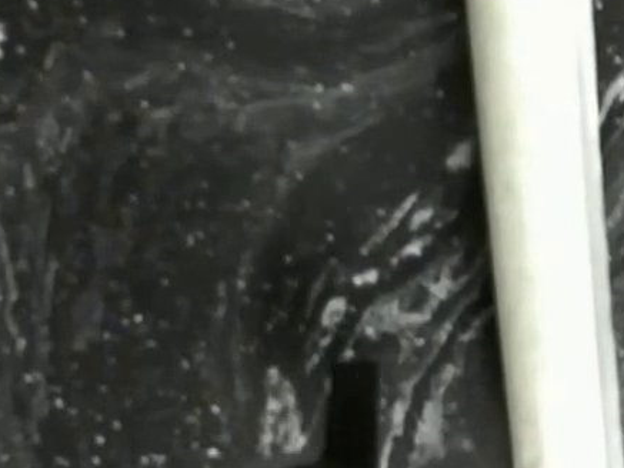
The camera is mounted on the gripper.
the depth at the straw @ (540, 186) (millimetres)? I'd estimate 161 mm.
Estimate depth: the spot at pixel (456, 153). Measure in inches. 6.5 in or so.
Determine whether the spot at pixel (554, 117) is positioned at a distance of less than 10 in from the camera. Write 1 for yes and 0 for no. 1
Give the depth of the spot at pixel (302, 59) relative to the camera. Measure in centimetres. I'd estimate 16.5 cm.
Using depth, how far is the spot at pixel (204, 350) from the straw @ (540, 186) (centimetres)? About 6.2 cm.
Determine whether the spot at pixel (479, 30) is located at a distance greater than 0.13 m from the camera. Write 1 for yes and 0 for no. 1
